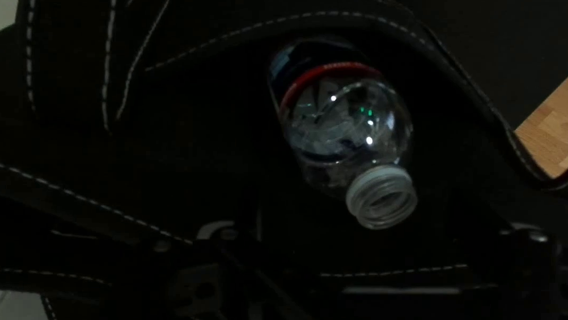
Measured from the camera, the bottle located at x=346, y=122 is 0.17 m away.
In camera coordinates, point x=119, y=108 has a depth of 0.15 m.
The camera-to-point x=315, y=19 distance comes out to 0.18 m.
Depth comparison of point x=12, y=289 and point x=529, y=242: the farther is point x=12, y=289.
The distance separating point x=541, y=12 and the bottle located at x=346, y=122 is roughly 0.34 m.
